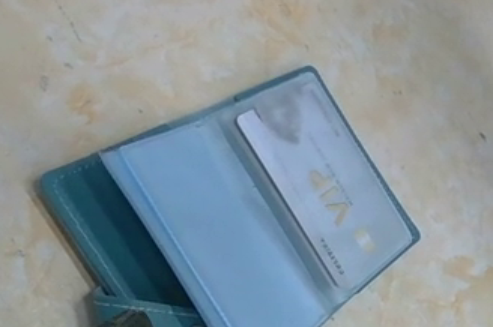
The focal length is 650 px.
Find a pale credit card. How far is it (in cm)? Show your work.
Position in the image: (302, 144)
Edge pixels: (280, 106), (379, 269)
Size in pixels = √((379 − 280)² + (269 − 106)²) = 191 px
True size ≈ 8.6 cm
Distance from the camera = focal length × true size ÷ size in pixels = 650 × 8.6 ÷ 191 = 29.3 cm
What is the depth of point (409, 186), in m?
0.355
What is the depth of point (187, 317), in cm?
22.2
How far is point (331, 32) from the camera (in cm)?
35.2
